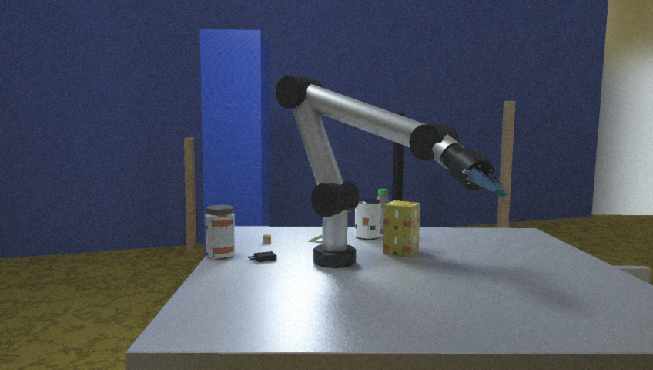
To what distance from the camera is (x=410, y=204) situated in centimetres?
127.3

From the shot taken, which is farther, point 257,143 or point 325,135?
point 257,143

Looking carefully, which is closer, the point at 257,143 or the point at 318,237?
the point at 318,237

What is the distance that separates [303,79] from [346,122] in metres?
0.15

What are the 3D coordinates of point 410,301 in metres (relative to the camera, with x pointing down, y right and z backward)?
(0.220, 0.159, -0.947)

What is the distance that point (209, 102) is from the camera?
259.1 centimetres

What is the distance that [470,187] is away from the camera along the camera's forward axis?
0.99 meters

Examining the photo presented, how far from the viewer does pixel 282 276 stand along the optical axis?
1.09 meters

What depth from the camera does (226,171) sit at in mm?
2637

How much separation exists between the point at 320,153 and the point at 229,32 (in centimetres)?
161.4

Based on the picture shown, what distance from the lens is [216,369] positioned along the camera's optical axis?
73.8 centimetres

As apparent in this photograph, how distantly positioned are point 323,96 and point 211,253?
463 mm

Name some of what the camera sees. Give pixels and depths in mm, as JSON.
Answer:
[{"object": "jar", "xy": [219, 232], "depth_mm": 1205}, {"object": "box", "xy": [401, 228], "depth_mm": 1258}, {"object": "charger", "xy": [264, 257], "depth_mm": 1202}, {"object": "can", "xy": [367, 219], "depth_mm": 1427}]

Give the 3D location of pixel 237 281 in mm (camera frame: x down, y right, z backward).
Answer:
(203, -187, -1054)

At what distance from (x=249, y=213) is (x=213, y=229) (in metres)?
1.47

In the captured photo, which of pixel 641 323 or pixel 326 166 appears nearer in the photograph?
pixel 641 323

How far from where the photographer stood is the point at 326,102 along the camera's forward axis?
1172 millimetres

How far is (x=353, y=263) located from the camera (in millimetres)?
1178
